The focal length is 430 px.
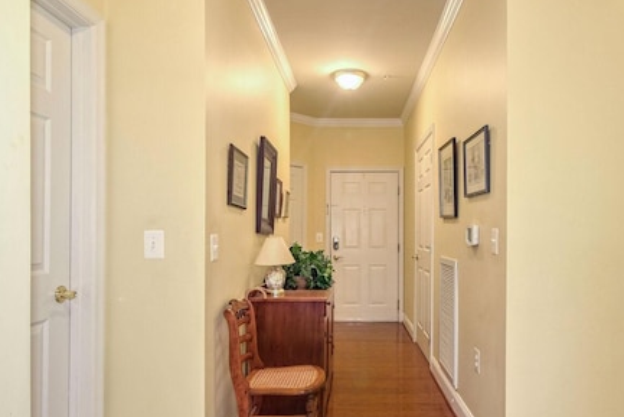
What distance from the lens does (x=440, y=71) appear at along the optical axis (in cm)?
336

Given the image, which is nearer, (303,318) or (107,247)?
(107,247)

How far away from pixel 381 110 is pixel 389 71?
122 cm

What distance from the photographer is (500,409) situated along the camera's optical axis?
1.83 m

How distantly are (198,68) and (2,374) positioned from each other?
1.39 m

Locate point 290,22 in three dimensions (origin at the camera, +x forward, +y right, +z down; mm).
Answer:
(3288, -140, -1338)

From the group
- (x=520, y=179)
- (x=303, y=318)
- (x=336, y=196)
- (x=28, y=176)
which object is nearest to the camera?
(x=28, y=176)

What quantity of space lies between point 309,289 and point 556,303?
1.72 m

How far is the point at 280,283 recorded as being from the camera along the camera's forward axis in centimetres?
275

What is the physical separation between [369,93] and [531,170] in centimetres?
311

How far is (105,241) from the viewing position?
1940 millimetres

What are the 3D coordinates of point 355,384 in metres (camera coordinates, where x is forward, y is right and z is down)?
(3.24, 0.34, 1.39)

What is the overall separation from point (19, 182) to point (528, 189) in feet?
5.92

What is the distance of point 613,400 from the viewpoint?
174cm

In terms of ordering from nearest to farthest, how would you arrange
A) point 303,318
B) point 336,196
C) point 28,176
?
point 28,176, point 303,318, point 336,196

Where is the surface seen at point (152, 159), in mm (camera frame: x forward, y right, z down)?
(1973, -688, -204)

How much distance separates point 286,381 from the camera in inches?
80.7

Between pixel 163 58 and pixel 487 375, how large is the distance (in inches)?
83.9

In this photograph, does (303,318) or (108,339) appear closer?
(108,339)

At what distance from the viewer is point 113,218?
6.44 ft

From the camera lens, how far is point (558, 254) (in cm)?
180

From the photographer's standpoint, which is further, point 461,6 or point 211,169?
point 461,6

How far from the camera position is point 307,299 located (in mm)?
2472
